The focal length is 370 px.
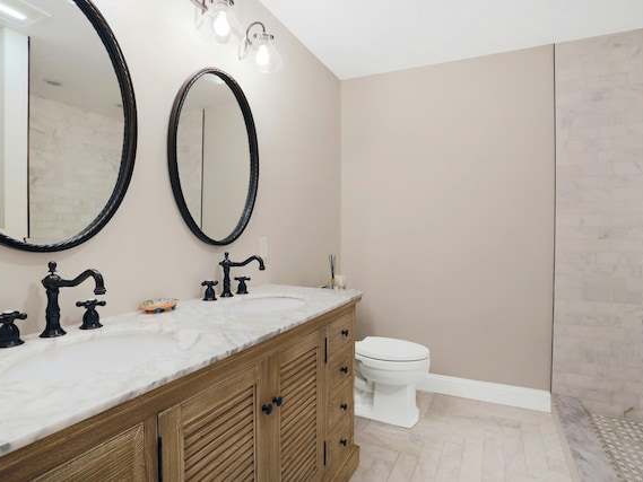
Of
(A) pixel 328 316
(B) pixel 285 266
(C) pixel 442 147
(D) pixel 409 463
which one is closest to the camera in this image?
(A) pixel 328 316

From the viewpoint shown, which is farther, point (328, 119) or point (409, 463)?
point (328, 119)

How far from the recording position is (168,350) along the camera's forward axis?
987 millimetres

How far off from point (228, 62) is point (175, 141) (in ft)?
1.96

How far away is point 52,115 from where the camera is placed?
1178 millimetres

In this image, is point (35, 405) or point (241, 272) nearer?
point (35, 405)

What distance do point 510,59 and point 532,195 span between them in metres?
0.99

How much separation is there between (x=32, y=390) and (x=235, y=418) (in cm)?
50

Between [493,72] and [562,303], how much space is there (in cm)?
171

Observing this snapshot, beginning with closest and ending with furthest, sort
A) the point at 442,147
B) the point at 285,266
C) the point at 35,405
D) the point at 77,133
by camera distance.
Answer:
the point at 35,405, the point at 77,133, the point at 285,266, the point at 442,147

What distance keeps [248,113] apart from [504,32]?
1753mm

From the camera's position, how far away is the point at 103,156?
4.29 feet

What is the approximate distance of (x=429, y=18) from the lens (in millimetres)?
2204

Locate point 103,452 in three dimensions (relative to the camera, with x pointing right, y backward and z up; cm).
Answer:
(-40, -69, -39)

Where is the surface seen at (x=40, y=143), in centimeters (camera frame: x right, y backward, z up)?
(-85, -114, 29)

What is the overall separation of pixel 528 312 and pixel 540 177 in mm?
950

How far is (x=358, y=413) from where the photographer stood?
2448mm

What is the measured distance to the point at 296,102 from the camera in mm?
2471

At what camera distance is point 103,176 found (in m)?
1.30

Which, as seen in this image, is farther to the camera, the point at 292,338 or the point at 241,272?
the point at 241,272

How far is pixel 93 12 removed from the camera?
123 cm

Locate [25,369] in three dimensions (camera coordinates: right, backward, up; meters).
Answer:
(-0.72, -0.92, -0.32)

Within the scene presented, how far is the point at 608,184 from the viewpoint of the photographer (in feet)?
7.67
